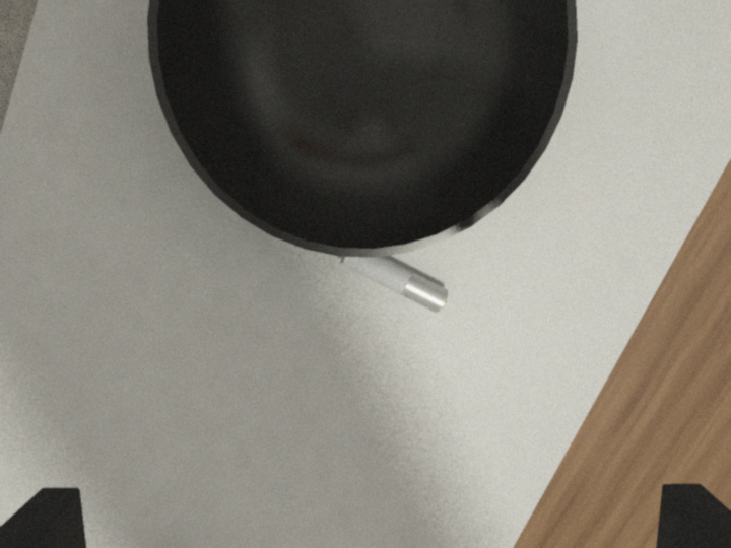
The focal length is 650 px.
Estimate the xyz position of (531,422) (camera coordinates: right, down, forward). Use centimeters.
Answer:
(7.3, 6.5, 28.5)

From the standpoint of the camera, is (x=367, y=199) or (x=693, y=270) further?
(x=693, y=270)

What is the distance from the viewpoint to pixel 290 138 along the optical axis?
244mm

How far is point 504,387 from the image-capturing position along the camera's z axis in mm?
280

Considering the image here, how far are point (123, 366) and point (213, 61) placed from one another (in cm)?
13.1

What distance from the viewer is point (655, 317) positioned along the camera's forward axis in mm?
274

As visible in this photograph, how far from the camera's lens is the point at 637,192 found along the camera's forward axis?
26.0 cm

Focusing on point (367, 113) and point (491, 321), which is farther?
point (491, 321)

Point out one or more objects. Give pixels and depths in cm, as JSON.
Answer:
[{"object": "battery", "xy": [399, 280], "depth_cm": 25.6}, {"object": "bowl", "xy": [362, 110], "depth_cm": 24.5}]

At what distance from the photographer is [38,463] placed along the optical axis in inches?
11.17

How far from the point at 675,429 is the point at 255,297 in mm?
193

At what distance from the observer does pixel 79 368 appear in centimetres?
27.3

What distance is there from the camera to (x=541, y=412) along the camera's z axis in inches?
11.19

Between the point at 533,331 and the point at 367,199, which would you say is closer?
the point at 367,199

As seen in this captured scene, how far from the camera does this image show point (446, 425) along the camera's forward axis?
0.933 feet

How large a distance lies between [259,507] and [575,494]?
0.469 feet

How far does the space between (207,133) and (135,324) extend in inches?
3.63

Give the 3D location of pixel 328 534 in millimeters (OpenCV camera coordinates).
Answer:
(-17, 119, 297)
